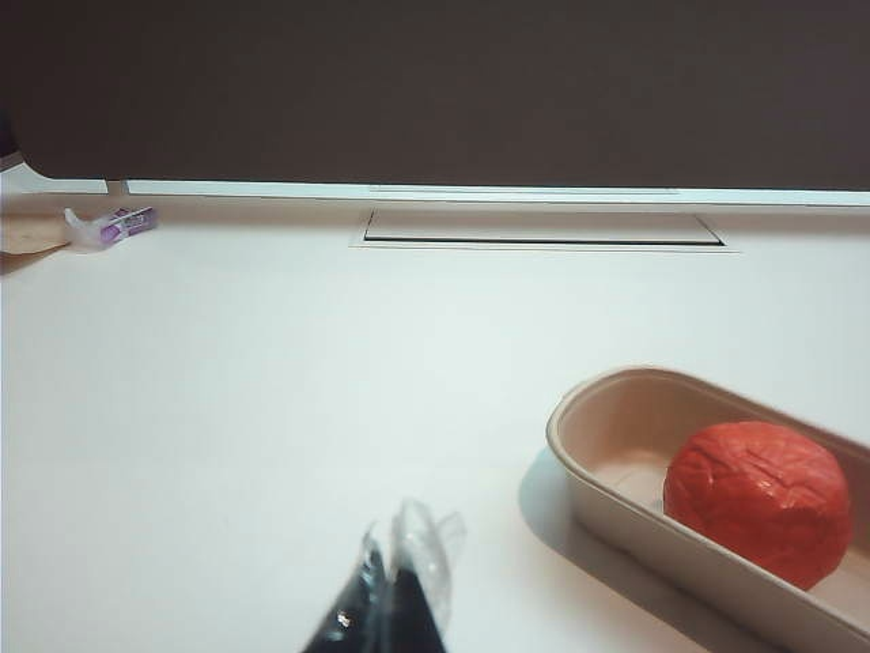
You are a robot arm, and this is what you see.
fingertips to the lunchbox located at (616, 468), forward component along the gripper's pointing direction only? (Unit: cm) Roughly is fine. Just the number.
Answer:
20
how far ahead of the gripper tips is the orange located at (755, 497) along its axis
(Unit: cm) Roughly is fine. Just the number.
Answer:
11
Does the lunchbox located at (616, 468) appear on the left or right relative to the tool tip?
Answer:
right
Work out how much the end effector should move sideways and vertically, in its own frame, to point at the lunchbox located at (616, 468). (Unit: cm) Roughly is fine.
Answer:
right by 10 / down by 15
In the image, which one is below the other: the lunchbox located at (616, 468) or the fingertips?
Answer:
the fingertips
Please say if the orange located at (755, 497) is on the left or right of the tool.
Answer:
right
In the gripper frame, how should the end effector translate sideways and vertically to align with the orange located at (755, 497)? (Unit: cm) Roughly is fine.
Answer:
right by 13 / down by 9
